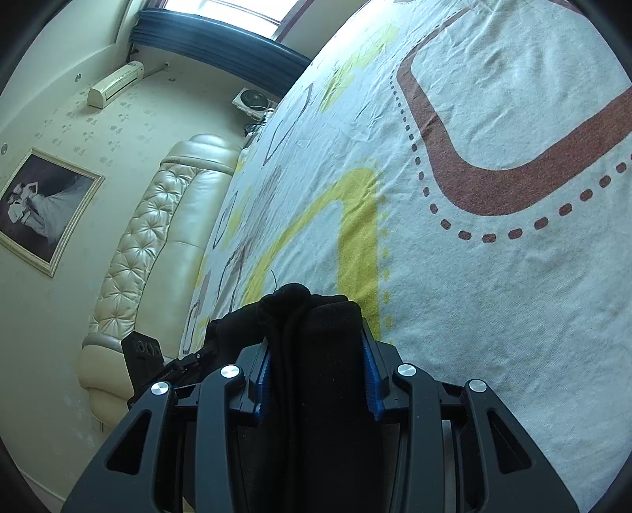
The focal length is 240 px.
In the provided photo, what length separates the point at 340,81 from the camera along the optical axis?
33.0cm

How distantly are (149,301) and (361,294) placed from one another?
117.7 cm

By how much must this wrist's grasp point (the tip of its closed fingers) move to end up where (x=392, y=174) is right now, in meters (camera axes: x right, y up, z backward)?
(0.045, 0.094, -0.013)

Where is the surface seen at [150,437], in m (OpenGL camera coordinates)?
(-0.047, -0.047, -0.040)

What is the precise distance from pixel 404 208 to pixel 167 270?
122.8 cm

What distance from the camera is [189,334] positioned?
821mm

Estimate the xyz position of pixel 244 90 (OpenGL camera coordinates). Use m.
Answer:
(-0.805, 1.835, -1.980)

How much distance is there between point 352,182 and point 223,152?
164.5 centimetres

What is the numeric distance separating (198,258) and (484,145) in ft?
4.15

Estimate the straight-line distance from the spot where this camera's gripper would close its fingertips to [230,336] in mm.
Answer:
68

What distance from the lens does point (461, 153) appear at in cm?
9.9

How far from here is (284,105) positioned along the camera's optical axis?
0.92 metres

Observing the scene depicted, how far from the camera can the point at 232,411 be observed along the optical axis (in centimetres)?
6.1

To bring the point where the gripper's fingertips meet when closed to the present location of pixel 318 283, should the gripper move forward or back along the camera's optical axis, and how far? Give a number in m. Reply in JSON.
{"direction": "forward", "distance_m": 0.045}

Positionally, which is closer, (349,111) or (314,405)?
(314,405)

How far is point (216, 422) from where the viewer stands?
51mm

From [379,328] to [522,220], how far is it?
8.2cm

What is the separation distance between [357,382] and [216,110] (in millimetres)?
2665

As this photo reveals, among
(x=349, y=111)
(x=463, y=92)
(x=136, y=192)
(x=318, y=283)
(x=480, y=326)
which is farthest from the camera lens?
(x=136, y=192)

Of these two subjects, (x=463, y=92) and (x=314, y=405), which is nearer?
(x=314, y=405)

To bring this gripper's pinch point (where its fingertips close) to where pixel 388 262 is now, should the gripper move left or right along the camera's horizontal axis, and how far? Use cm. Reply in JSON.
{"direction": "right", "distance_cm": 3.4}

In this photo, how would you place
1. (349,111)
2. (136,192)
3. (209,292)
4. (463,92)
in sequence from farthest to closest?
(136,192), (209,292), (349,111), (463,92)

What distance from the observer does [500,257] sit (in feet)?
0.24

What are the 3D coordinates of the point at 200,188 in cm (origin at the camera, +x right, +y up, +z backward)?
(-74.2, 47.2, -130.7)

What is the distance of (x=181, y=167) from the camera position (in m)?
1.32

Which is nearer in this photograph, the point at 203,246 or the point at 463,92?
the point at 463,92

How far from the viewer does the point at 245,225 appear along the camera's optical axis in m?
0.52
